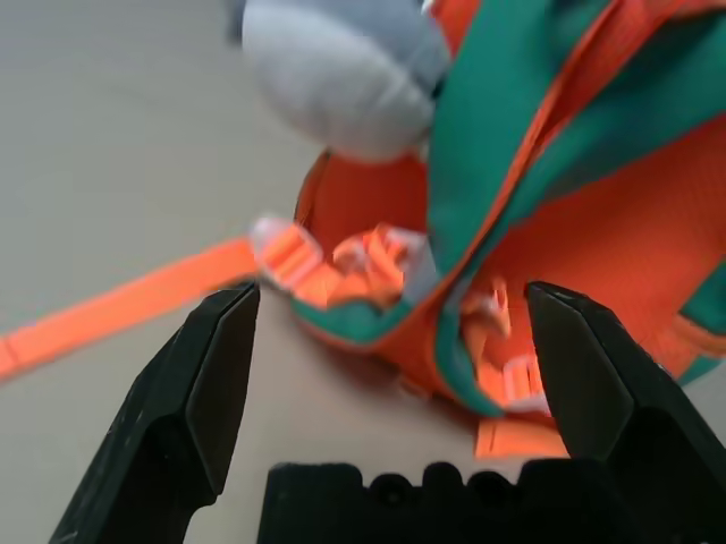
- From the camera's point of view, is pixel [709, 32] or pixel [276, 487] farther away?
- pixel [709, 32]
- How far would I have to move to get from pixel [572, 22] to pixel [483, 220] in a straight line?
- 6.8 cm
- Pixel [572, 22] is how far from the camera?
- 14.1 cm
- pixel [483, 220] vs pixel [193, 385], which is further away
- pixel [483, 220]
- Say the depth of pixel [457, 256].
- 16.5 cm
- Pixel [479, 26] is how far from the camera?
- 15.2 cm
